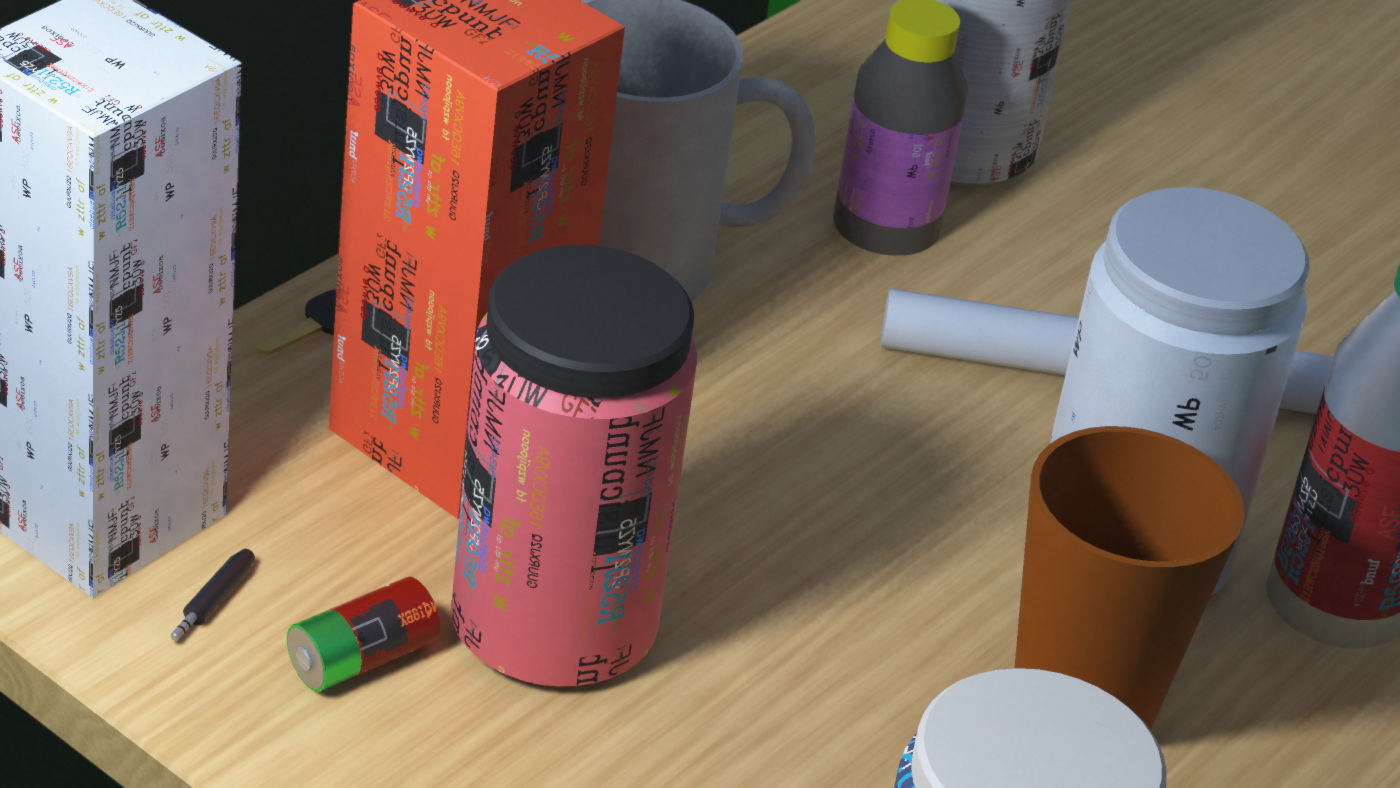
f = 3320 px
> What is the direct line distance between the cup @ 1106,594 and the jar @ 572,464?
That's roughly 19.2 centimeters.
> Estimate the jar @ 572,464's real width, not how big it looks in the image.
Something like 7.6 centimeters.
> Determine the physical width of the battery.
Just about 2.6 centimeters.
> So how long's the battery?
around 5.5 centimeters
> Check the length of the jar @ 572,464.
Maybe 16.3 centimeters.
